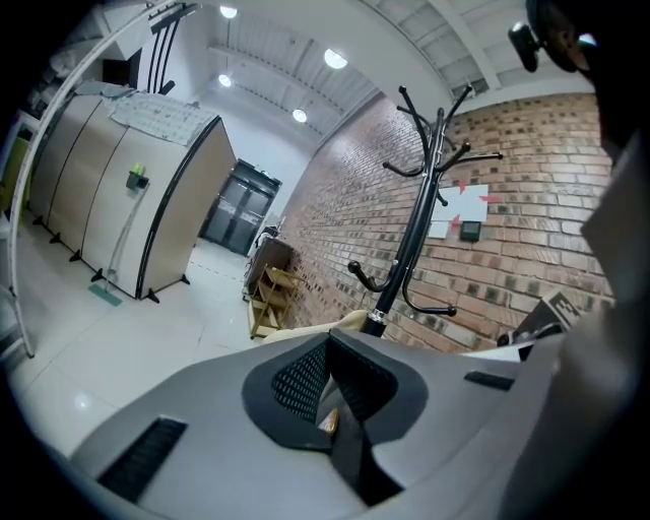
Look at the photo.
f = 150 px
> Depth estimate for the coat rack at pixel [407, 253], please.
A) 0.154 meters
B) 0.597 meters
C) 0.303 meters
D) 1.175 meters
C
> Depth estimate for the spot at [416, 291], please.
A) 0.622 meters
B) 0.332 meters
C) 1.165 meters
A
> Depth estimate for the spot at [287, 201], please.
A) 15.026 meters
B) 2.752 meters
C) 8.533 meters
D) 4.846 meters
D
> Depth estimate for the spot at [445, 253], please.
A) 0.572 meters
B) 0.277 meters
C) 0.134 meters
A
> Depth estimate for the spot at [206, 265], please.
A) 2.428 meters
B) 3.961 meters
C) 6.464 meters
A
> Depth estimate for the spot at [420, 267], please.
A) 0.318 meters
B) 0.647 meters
B
